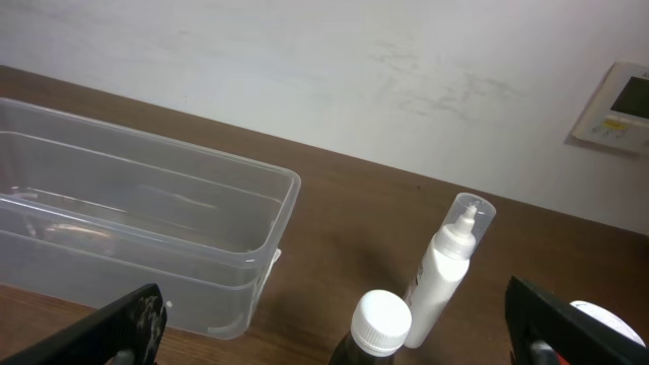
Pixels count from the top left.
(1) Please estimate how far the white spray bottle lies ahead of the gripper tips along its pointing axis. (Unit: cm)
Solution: 12.2
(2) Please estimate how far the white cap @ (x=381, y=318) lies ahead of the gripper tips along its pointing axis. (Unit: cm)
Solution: 5.1
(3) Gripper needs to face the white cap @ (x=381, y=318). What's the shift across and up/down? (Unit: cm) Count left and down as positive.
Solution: (-3.0, 6.2)
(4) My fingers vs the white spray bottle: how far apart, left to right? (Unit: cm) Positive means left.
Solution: -8.8
